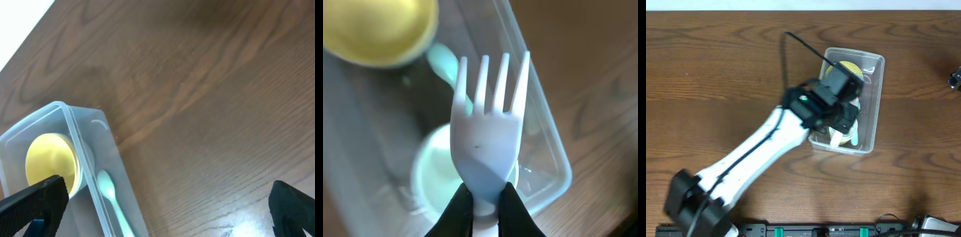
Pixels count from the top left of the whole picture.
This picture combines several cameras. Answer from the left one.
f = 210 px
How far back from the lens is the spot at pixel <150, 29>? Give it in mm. 352 millimeters
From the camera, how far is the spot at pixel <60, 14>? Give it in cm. 44 centimeters
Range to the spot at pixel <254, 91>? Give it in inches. 11 inches
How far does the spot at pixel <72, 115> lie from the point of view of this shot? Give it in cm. 30 centimeters
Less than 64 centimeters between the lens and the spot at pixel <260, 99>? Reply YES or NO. YES
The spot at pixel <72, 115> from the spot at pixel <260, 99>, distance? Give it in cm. 26 centimeters
